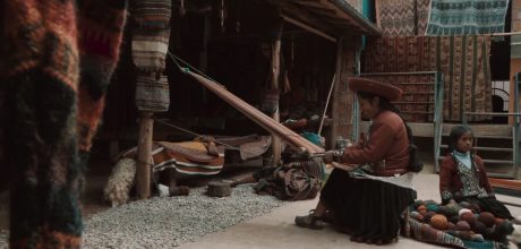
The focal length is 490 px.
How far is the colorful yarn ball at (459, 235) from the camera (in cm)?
378.2
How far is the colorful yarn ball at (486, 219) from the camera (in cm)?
393.8
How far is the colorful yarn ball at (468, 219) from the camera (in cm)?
391.2
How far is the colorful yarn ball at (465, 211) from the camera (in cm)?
402.7
